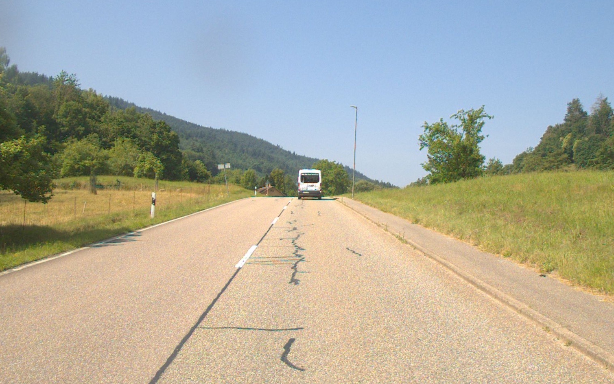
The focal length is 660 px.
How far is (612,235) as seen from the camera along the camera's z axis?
35.4 ft

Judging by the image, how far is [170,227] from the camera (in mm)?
22224

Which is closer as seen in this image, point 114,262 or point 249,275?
point 249,275

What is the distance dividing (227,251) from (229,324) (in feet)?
25.5

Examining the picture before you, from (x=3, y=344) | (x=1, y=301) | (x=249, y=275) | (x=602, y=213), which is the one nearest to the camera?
(x=3, y=344)

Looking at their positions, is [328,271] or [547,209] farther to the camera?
[547,209]

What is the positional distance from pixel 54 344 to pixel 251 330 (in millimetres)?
1948

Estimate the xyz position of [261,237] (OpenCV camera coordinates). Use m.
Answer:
(-1.29, 1.23, 18.66)

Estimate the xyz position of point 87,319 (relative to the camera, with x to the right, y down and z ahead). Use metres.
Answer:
(-2.51, 1.38, 7.65)

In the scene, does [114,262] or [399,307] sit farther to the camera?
[114,262]

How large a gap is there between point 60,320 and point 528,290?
5939 mm

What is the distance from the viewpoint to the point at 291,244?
16615 mm

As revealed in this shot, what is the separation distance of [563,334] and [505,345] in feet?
2.37

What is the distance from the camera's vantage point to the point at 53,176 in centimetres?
1762

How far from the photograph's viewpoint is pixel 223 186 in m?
63.4

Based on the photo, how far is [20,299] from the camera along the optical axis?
29.2 ft

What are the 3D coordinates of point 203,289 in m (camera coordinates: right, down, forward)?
(-1.51, 1.36, 9.67)

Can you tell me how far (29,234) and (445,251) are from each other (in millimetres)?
11663

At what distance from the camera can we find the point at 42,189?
713 inches

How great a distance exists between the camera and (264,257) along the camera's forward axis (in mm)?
13691

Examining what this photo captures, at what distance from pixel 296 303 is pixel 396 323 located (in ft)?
5.68

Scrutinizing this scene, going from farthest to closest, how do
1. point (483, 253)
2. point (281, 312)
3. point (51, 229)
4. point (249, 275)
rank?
point (51, 229) → point (483, 253) → point (249, 275) → point (281, 312)

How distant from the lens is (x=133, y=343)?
6455 millimetres
